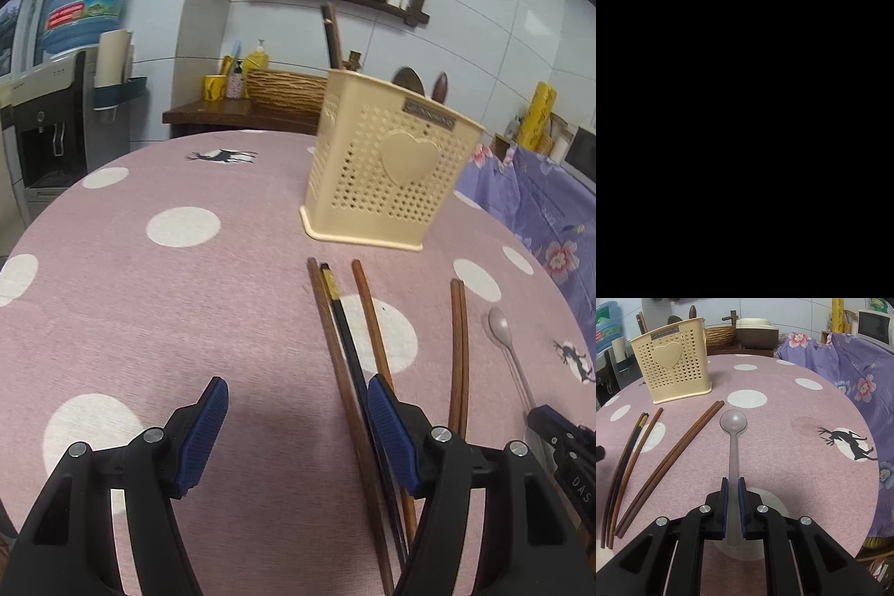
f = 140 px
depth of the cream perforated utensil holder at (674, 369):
0.208 m.
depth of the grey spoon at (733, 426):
0.186 m.
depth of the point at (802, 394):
0.261 m.
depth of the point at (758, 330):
0.522 m.
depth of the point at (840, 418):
0.209 m.
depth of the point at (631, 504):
0.107 m.
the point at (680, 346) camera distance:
0.177 m.
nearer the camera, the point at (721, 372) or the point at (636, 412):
The point at (636, 412).
